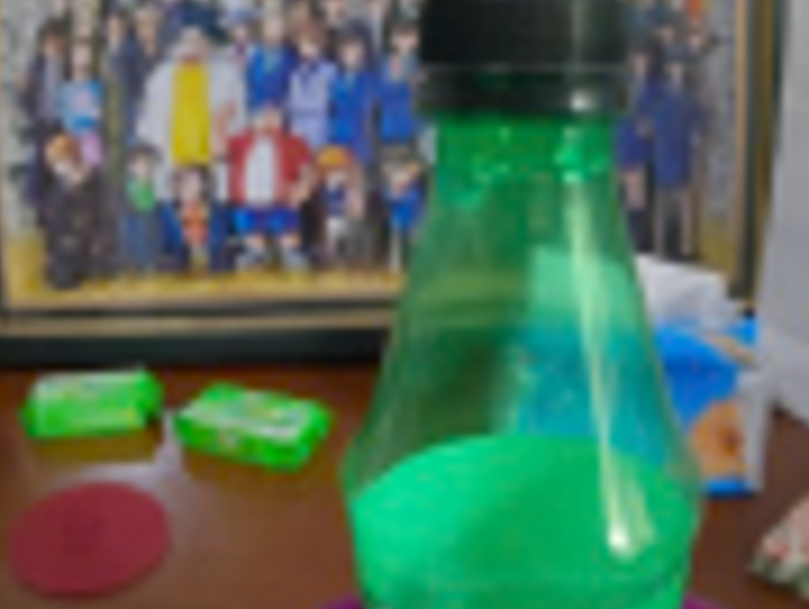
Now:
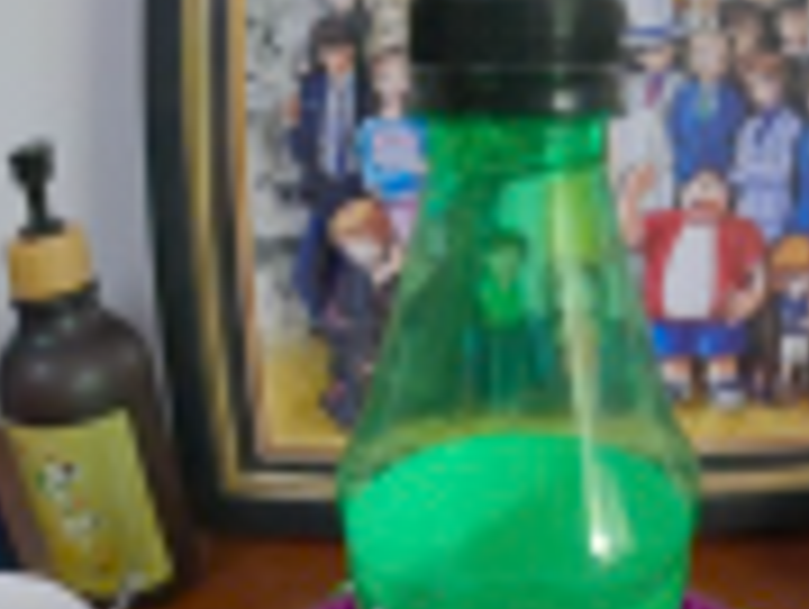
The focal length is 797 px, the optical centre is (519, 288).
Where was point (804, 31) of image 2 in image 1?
[342, 6]
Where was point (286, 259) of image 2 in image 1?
[23, 177]
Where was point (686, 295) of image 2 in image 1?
[257, 189]
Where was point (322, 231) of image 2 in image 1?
[41, 158]
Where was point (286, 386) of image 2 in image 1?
[23, 264]
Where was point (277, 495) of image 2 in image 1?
[14, 333]
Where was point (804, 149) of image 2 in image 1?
[337, 87]
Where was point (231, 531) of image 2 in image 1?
out of view
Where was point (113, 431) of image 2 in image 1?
out of view
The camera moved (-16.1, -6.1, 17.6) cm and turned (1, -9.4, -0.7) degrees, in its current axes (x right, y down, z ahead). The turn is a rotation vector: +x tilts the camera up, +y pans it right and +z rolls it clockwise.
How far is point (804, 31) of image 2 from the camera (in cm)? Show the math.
Match in image 1: (342, 6)
Lens distortion: too large to triangulate
Depth ≈ 33.6 cm
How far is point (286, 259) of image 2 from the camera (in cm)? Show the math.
Match in image 1: (23, 177)
Lens distortion: too large to triangulate
Depth ≈ 35.5 cm
